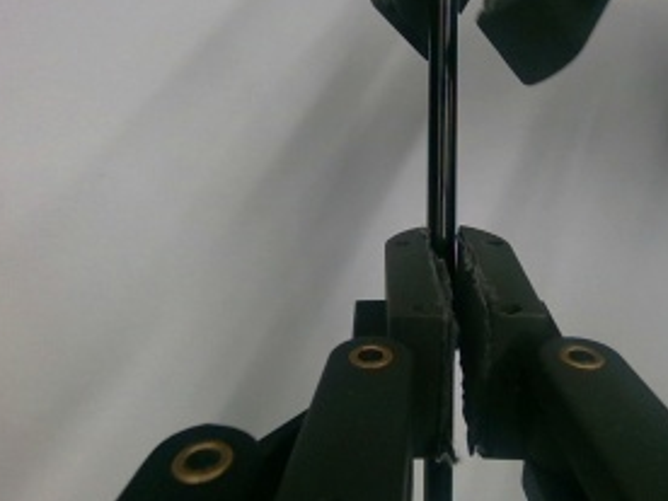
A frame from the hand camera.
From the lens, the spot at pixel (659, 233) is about 205 millimetres away.
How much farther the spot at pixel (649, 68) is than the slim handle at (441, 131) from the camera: 156 millimetres.
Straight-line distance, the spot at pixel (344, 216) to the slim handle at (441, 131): 119 millimetres.
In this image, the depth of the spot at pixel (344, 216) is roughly 214 millimetres.
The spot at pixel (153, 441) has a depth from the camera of 176 millimetres.
